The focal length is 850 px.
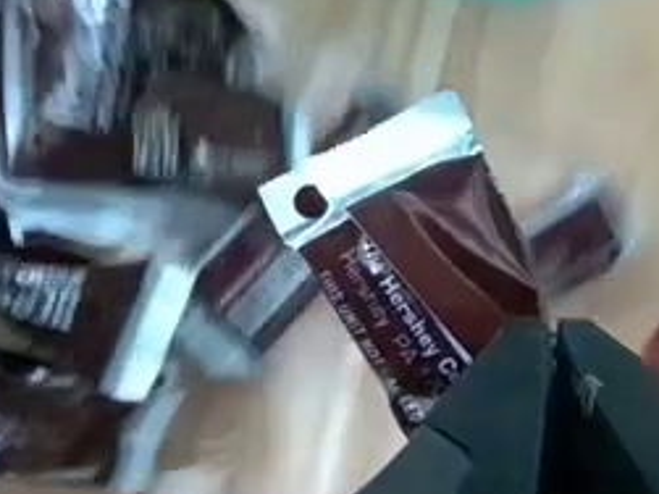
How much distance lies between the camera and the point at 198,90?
21.4 centimetres

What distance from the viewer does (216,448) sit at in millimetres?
226

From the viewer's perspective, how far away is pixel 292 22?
0.242 meters

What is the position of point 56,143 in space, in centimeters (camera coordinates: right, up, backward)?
(-5.9, 2.3, -20.0)

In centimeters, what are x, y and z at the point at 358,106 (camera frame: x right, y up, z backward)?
(0.9, 4.0, -24.2)

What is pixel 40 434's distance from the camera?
0.199 metres

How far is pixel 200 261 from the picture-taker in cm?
21.6

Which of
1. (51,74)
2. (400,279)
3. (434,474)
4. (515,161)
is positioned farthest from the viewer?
(515,161)

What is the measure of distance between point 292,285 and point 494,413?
0.490ft

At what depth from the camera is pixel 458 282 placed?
114mm

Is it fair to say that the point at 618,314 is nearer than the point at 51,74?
No

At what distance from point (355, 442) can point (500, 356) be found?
154mm

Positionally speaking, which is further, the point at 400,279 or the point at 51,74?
the point at 51,74

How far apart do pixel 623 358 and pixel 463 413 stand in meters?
0.023

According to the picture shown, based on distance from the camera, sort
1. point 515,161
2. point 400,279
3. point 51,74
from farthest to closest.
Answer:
point 515,161, point 51,74, point 400,279

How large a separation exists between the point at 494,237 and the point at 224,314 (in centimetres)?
11.4

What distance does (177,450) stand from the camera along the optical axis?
224mm

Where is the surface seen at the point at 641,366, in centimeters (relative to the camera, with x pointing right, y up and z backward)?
(3.3, -1.3, -8.5)

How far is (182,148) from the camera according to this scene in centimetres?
21.2

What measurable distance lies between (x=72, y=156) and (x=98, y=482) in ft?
0.246

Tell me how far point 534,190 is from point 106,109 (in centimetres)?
12.8

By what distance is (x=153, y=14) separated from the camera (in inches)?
8.28

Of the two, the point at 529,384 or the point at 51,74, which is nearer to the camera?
the point at 529,384
